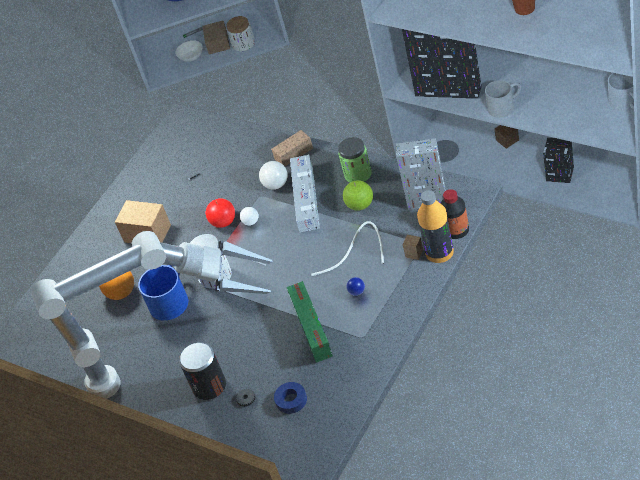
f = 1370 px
Looking at this photo, what's the depth of the point at <350, 203> in centimeters? Roughly is fine. Don't use digits.
three hundred nine centimetres
Camera distance of the ball near <355, 286> in centimeters? Roughly is fine. Don't use digits.
two hundred ninety-three centimetres
Please report the distance between the lens and the box near <309, 322>. Answer in centimeters. Roughly is fine. Don't use digits.
two hundred eighty-seven centimetres
What's the depth of the bottle near <434, 229> in this frame in centimeters? Roughly is fine. Don't use digits.
two hundred eighty-nine centimetres
How far does the point at <7, 22> sit from the point at <466, 221> in centimeters? Roughly is fine. Don't use digits.
two hundred ninety-five centimetres
depth of the point at <143, 274>
Answer in centimeters. Roughly is fine. Don't use digits.
three hundred one centimetres
What is the distance between the camera and the point at <301, 231> in centimeters? Roughly is fine. Don't use digits.
three hundred eleven centimetres
Which lies at a shorter distance from the camera: the point at <7, 22> or the point at <466, 221>?
the point at <466, 221>
